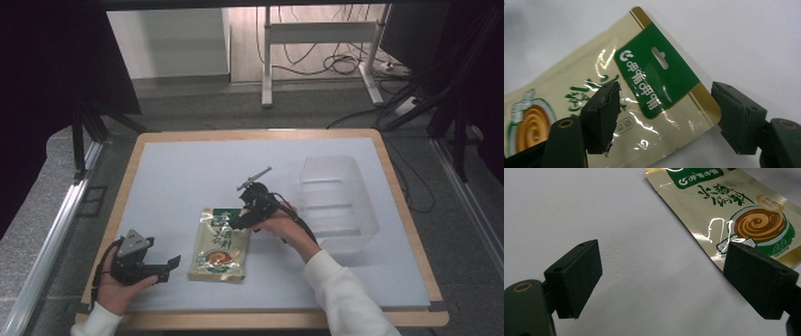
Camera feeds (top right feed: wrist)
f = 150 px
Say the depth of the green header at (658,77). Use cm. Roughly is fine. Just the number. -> 12
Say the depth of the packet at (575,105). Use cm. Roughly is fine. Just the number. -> 13
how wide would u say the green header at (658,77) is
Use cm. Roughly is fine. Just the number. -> 5
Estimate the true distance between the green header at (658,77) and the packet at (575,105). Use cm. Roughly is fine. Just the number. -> 7
